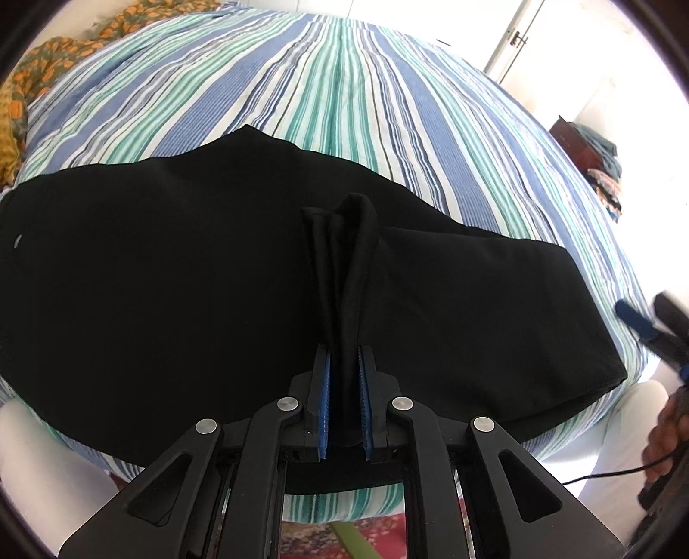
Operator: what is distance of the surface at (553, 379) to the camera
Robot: ~15.3 centimeters.
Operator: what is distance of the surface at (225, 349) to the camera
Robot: ~13.0 centimeters.
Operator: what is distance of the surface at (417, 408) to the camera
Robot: ~7.4 centimeters.
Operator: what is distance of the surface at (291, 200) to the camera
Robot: ~17.9 centimeters.
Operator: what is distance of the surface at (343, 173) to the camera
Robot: ~19.7 centimeters.
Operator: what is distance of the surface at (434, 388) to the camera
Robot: ~14.0 centimeters.
